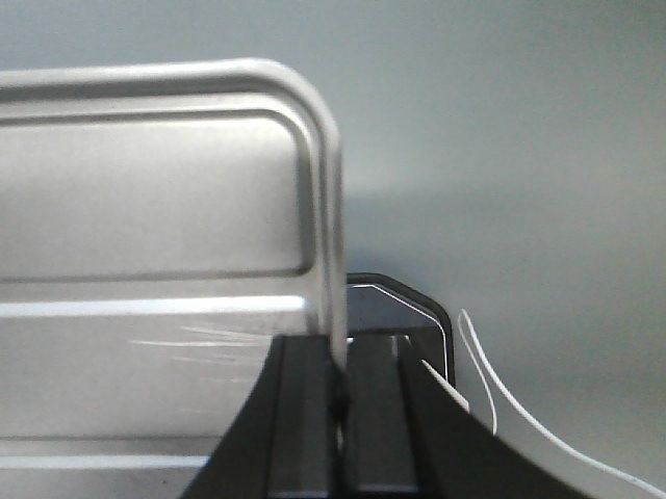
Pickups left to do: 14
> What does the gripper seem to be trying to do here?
Possibly grasping the metal rim
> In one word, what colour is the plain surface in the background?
Grey
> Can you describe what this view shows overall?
A silvery metal tray-like object with a rounded rim and raised ridges fills the left side, over a plain grey-green surface. Dark gripper fingers reach in from the bottom edge, close to the rim. Just right of them are a black object with a rounded corner and a thin white cord.
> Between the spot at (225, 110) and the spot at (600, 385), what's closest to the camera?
The spot at (225, 110).
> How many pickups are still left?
14 pickups
